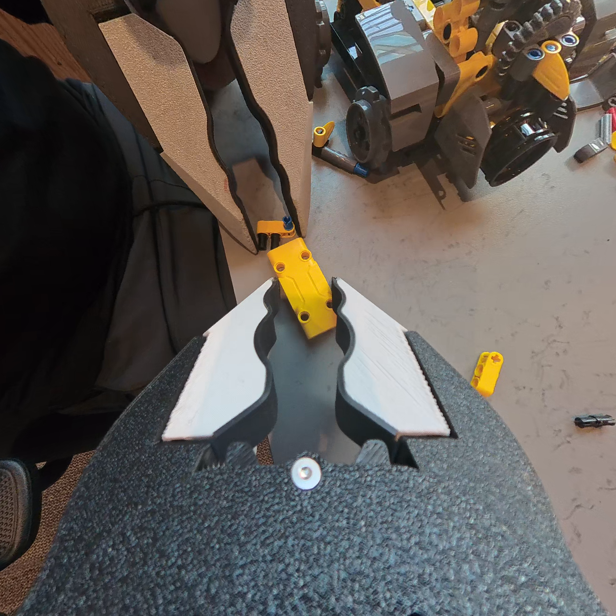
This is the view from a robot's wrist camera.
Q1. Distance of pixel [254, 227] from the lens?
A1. 16.3 centimetres.

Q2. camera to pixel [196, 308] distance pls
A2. 26.8 centimetres.

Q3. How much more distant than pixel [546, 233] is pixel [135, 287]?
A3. 9.6 centimetres.

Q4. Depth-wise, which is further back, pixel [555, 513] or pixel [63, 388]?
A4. Pixel [63, 388].

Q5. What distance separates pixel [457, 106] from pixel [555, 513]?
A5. 20.7 centimetres.

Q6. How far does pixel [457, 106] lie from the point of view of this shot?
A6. 12.8 centimetres.

